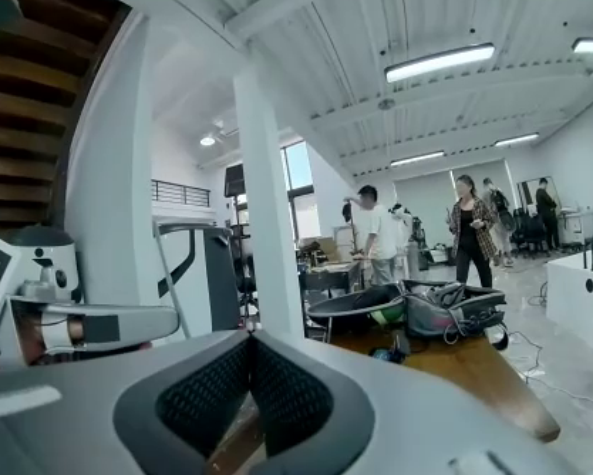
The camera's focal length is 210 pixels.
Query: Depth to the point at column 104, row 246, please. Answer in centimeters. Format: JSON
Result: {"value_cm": 86.1}
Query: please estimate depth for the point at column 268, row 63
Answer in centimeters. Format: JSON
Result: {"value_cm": 167.2}
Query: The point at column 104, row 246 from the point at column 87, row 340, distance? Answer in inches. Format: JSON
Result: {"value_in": 45.8}
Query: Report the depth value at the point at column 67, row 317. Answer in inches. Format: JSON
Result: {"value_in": 3.5}
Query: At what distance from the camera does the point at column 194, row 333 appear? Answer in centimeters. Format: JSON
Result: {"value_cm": 116.7}
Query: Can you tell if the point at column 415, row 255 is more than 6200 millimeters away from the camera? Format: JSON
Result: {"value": false}
